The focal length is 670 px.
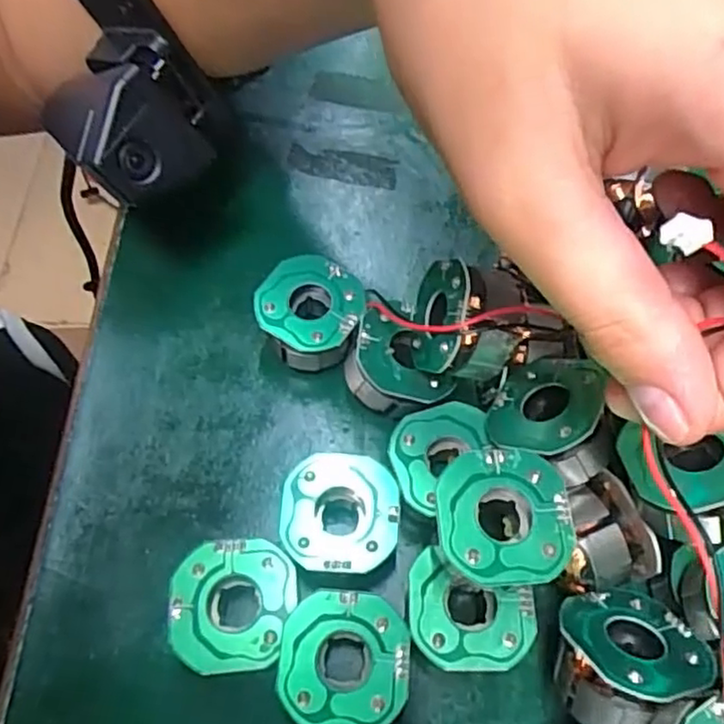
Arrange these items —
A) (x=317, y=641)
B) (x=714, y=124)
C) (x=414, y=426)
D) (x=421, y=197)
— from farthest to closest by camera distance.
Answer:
1. (x=421, y=197)
2. (x=414, y=426)
3. (x=317, y=641)
4. (x=714, y=124)

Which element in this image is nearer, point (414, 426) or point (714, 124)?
point (714, 124)

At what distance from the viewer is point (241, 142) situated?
251 millimetres

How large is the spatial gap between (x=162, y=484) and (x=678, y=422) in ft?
0.459

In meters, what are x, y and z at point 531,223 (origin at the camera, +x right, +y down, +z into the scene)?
(0.026, -0.021, 0.102)

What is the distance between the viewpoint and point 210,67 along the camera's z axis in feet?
0.656

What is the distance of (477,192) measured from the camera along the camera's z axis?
0.337 ft

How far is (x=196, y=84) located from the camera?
200 mm

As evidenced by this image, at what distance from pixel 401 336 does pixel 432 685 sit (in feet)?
0.304

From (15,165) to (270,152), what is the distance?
44.14 inches

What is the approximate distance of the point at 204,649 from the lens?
0.155 meters

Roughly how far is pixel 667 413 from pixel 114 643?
149 millimetres

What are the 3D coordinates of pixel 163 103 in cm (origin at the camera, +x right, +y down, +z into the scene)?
(-5.5, -7.1, 18.4)

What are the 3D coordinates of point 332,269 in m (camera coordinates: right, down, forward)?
(-0.009, -0.028, 0.202)

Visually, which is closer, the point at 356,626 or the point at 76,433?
the point at 356,626

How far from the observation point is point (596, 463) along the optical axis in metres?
0.169

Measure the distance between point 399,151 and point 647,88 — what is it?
17.1cm

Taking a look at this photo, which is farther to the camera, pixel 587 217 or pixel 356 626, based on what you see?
pixel 356 626

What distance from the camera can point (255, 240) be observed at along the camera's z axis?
0.234 meters

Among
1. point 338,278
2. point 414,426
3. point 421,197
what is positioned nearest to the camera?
point 414,426

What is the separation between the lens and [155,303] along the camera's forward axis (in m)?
0.221

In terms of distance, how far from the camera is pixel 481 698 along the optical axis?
6.72 inches
